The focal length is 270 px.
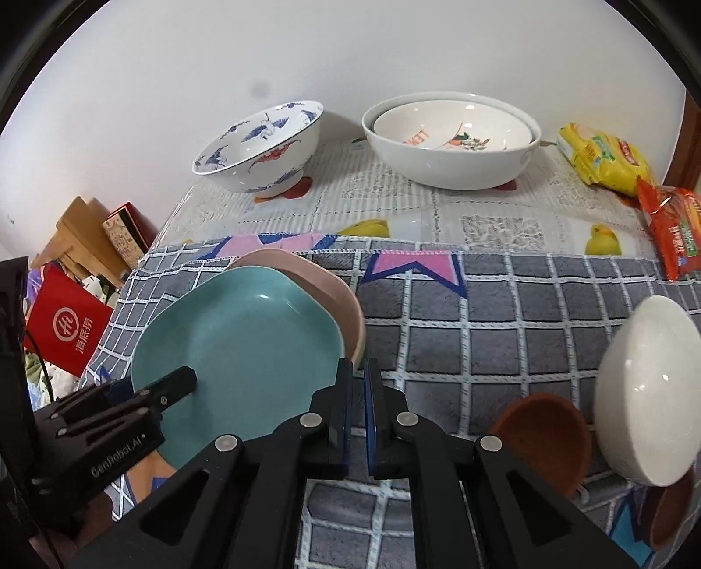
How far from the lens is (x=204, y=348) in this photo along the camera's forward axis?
18.0cm

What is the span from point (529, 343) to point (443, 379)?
6.7 cm

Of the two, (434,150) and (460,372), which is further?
(434,150)

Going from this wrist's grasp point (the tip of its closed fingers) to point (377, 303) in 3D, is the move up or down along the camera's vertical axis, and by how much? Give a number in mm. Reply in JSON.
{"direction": "up", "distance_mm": 33}

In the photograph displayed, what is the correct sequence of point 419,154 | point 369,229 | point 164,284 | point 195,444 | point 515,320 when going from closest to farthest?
1. point 195,444
2. point 515,320
3. point 419,154
4. point 369,229
5. point 164,284

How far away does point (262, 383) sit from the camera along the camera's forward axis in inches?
6.26

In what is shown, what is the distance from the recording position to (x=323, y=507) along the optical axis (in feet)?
0.392

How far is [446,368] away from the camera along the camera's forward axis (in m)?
0.165

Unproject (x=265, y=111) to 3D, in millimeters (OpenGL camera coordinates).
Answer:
(-136, 280, -318)

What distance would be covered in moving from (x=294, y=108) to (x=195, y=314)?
31.2 centimetres

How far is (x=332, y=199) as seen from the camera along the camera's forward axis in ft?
0.928

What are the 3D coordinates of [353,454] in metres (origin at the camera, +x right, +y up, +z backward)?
(-0.002, -0.096, -0.147)

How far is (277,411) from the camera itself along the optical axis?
0.147 meters

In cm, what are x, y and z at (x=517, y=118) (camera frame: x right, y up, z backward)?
(19.0, 21.2, -22.3)

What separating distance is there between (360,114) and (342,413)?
396mm

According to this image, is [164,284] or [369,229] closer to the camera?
[369,229]

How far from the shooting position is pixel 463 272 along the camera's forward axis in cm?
19.8

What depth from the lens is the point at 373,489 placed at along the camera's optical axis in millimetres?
125

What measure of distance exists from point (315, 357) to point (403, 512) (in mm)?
106

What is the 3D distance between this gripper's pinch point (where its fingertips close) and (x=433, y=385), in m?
0.060

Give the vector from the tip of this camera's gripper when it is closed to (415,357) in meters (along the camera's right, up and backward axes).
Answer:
(0.038, -0.003, -0.044)

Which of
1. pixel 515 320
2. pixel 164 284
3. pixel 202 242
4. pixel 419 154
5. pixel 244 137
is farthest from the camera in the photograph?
pixel 244 137

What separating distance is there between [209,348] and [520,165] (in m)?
0.304

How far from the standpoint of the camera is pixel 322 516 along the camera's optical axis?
0.121 meters

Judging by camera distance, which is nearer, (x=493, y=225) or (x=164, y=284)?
(x=493, y=225)

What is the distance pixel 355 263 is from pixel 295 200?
137 mm

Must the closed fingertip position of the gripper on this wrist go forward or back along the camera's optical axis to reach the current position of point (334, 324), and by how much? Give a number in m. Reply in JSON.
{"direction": "forward", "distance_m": 0.026}
